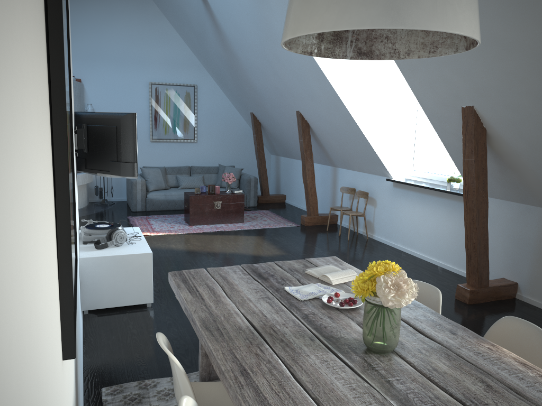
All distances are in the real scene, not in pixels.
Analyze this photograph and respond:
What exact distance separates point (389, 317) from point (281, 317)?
1.82ft

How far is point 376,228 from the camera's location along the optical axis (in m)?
6.94

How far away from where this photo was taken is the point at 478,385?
1.64 metres

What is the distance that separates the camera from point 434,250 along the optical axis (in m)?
5.80

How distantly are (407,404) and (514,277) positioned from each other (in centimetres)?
379

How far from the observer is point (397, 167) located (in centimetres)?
652

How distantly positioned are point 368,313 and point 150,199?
23.8 feet

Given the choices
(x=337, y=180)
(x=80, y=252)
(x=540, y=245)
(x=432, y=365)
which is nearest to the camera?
(x=432, y=365)

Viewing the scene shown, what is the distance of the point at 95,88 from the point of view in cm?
911

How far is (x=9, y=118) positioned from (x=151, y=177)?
866 cm

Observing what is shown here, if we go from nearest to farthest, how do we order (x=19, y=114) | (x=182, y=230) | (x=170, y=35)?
(x=19, y=114) → (x=182, y=230) → (x=170, y=35)

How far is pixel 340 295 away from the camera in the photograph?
2.42 metres

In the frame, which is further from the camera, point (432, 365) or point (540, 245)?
point (540, 245)

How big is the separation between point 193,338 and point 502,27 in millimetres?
3209

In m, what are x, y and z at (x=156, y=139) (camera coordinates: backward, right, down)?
(-9.66, -2.35, -1.30)

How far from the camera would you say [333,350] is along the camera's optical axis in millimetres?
1861

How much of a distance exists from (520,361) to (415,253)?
4.41 meters

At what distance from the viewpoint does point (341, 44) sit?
2.01 metres

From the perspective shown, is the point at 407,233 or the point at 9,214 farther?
the point at 407,233

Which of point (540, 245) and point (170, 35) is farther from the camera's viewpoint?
point (170, 35)

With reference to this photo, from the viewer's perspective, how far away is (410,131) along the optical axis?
644 cm

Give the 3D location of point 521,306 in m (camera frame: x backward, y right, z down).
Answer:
(-4.49, 2.40, 0.99)

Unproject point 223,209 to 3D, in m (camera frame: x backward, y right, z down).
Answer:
(-7.69, -0.78, 0.10)
